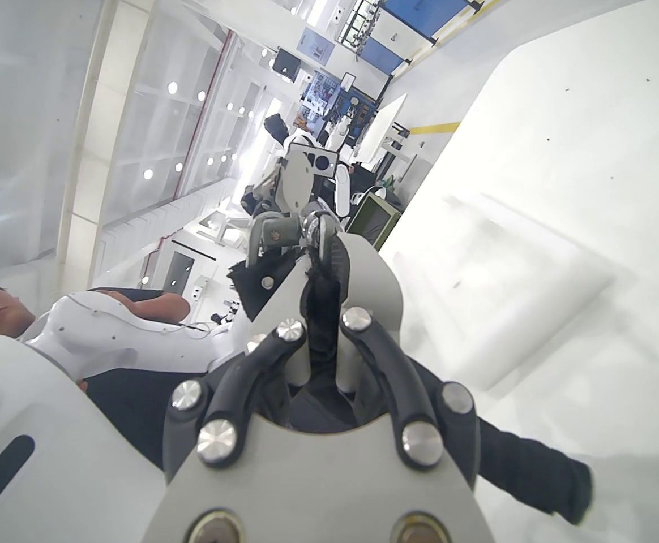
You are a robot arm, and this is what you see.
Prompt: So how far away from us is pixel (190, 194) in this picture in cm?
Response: Around 602 cm

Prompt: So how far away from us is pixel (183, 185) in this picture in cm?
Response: Around 594 cm

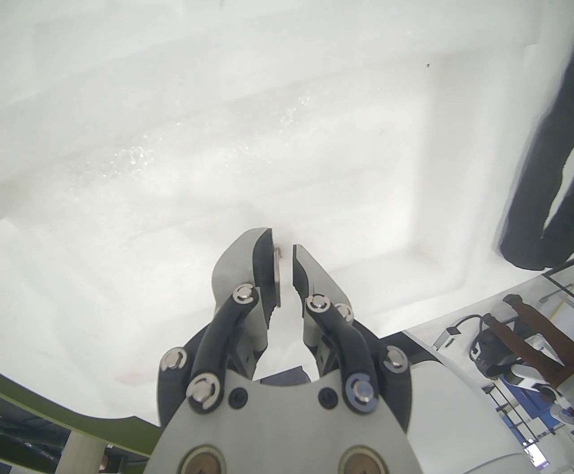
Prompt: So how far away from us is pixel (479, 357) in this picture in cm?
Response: Around 212 cm

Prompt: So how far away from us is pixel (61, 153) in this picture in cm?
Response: Around 10 cm

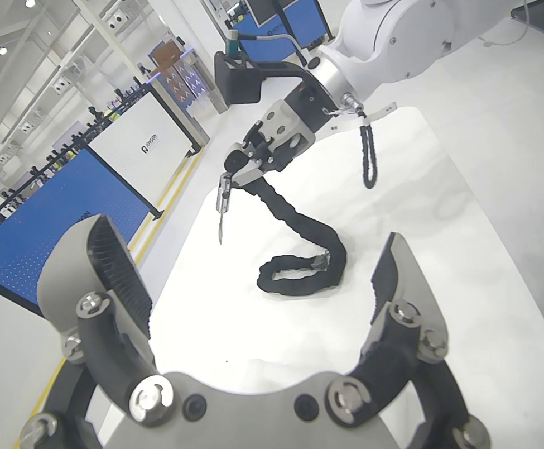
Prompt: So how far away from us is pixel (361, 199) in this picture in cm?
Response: Around 47 cm

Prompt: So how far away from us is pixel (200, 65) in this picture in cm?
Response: Around 403 cm

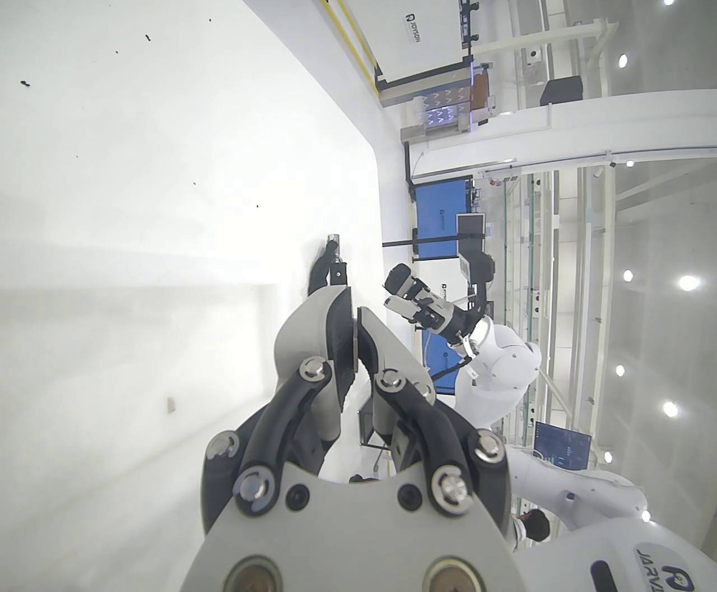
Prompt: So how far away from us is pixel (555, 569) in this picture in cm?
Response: Around 32 cm

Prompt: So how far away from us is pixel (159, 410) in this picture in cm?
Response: Around 19 cm

